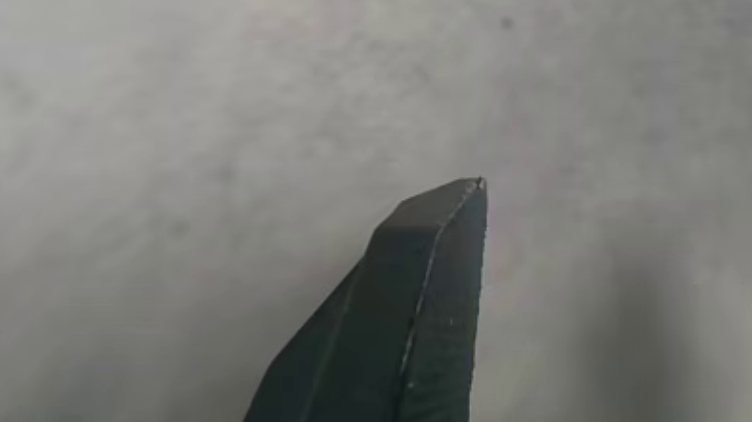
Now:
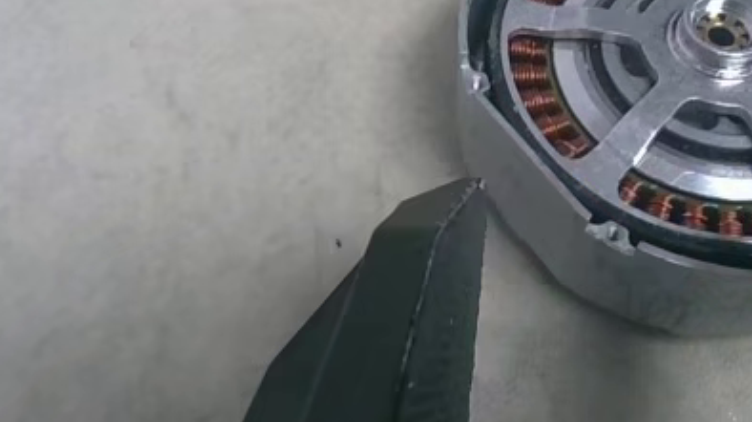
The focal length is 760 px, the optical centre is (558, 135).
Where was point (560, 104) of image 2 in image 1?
moved
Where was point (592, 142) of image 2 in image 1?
moved
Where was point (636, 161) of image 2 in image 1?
moved
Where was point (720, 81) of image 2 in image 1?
moved
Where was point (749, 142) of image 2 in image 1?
moved
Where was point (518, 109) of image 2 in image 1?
moved
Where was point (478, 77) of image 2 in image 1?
moved
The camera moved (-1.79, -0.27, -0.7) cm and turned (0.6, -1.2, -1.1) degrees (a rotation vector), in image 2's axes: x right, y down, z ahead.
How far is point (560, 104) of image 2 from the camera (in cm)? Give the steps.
Same point in image 1: it moved, so can't triangulate
Depth ≈ 11.7 cm
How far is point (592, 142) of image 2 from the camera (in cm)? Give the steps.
Same point in image 1: it moved, so can't triangulate
Depth ≈ 11.3 cm
